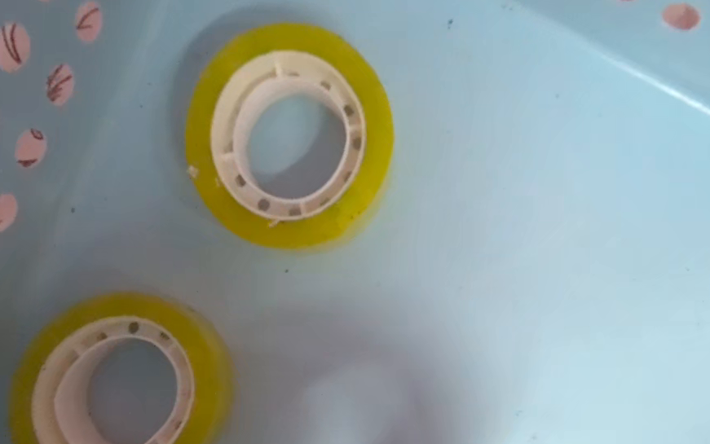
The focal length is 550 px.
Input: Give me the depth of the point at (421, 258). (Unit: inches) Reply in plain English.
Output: The z-distance from the camera to the point at (421, 258) is 5.5 inches.
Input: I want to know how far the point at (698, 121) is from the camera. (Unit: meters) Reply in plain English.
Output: Looking through the camera, the point at (698, 121) is about 0.144 meters away.
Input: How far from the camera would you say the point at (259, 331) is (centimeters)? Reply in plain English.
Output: The point at (259, 331) sits 13.8 centimeters from the camera.
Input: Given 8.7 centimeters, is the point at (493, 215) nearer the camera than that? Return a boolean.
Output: False
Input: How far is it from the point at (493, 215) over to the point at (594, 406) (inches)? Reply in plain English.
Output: As the crow flies, the point at (493, 215) to the point at (594, 406) is 2.1 inches.
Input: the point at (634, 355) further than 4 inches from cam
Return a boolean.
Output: True
